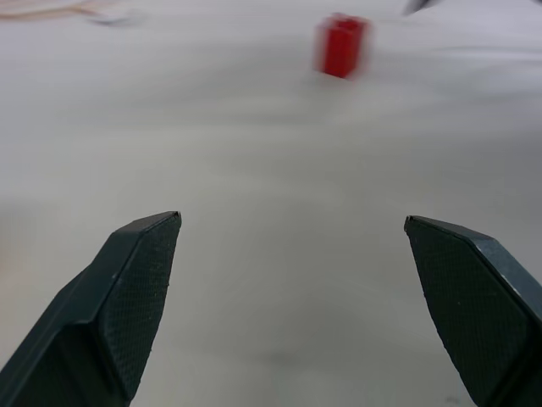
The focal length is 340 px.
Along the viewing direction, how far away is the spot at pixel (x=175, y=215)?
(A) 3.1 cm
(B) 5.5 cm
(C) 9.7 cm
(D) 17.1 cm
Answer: C
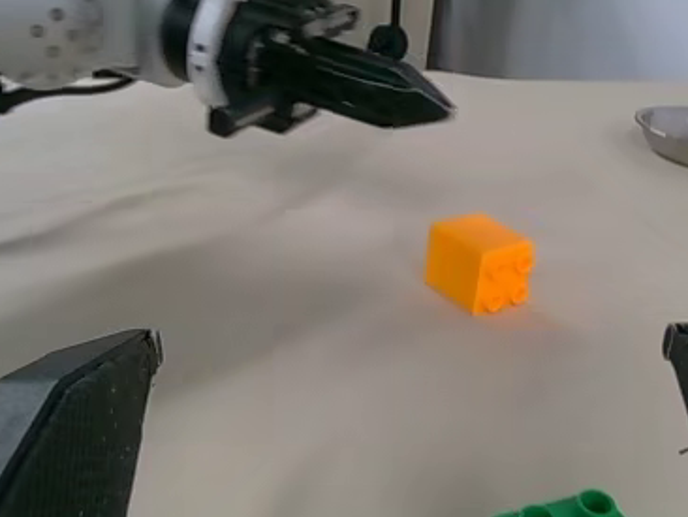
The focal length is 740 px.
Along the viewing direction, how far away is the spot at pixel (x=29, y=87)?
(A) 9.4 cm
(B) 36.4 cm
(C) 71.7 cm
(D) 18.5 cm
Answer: B
